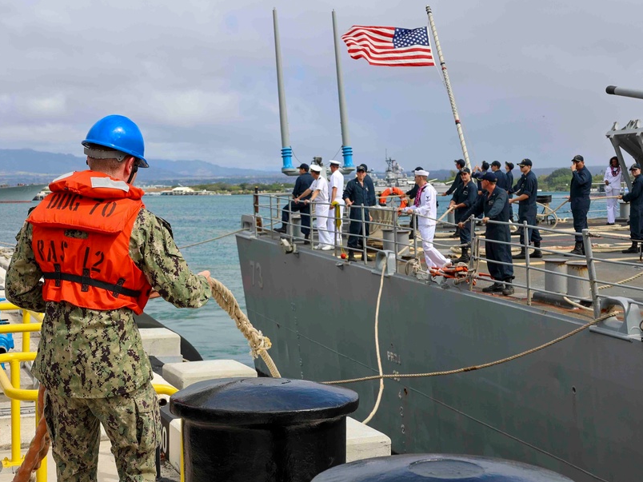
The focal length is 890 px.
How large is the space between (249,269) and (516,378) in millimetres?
9242

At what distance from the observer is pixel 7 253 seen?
20411 mm

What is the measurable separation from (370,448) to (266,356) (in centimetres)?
142

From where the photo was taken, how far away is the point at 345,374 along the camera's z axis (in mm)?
12400

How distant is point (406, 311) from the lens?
411 inches

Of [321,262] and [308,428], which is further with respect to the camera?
[321,262]

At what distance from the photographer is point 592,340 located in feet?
24.1

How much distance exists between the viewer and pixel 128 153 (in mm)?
3542

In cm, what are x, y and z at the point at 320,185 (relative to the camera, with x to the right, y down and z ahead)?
(-2, -90, 1443)

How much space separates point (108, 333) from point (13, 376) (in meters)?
2.72

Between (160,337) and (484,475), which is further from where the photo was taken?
(160,337)

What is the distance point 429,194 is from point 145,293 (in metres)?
8.75

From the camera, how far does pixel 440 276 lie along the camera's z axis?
9.87 m

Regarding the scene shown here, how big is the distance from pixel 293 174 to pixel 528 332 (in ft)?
28.1

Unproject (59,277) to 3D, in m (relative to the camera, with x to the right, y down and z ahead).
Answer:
(-1.02, 0.14, 3.42)

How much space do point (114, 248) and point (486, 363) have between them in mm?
6190

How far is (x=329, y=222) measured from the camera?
1448 cm

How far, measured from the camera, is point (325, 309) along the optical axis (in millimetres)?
12988

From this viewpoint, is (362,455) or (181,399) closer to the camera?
(181,399)

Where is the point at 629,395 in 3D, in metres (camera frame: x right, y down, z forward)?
(2.41, 1.21, 6.98)

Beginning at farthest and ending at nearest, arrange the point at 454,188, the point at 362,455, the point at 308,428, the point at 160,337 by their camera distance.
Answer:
the point at 454,188 > the point at 160,337 > the point at 362,455 > the point at 308,428

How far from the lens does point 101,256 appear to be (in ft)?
10.9

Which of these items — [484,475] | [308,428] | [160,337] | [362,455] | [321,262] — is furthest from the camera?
[321,262]
